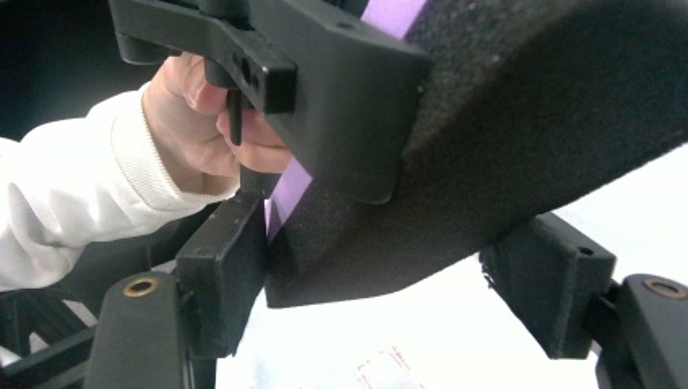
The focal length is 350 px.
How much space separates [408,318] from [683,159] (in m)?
0.252

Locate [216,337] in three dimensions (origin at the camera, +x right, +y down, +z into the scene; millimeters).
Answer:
(-25, 29, 71)

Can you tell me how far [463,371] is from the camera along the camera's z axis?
17.8 cm

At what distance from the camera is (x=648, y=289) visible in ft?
0.210

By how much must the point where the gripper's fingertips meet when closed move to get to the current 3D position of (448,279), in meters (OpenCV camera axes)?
(0.060, 0.050, 0.118)

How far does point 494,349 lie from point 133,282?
0.179 meters

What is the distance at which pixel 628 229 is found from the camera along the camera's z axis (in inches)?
9.06

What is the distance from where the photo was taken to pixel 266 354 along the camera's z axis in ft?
0.726

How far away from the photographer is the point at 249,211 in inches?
3.30

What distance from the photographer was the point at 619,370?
65 mm

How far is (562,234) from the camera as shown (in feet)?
0.248

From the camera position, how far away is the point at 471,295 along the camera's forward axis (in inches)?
8.49

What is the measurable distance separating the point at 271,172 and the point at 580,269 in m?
0.128

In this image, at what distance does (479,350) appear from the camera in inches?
7.28

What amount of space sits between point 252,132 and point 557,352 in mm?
129

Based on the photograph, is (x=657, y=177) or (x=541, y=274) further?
(x=657, y=177)

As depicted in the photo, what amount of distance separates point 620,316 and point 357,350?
16.2 cm

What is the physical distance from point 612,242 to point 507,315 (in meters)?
0.094

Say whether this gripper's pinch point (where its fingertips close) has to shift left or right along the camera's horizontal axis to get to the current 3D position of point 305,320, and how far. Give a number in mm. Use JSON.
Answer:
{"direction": "left", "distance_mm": 34}

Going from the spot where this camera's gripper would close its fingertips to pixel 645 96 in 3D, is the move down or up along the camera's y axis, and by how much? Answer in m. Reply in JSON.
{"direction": "up", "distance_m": 0.023}

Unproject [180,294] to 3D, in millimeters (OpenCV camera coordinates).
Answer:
(-31, 19, 66)

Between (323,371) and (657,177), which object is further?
(657,177)

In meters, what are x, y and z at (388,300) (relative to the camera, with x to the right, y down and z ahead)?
(0.029, 0.070, 0.230)

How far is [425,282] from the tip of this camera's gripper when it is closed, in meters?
0.139

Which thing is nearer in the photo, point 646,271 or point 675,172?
point 646,271

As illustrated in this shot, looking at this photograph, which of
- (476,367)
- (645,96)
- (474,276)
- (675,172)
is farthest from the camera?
(675,172)

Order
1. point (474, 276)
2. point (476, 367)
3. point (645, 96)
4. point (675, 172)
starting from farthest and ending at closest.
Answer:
point (675, 172)
point (474, 276)
point (476, 367)
point (645, 96)
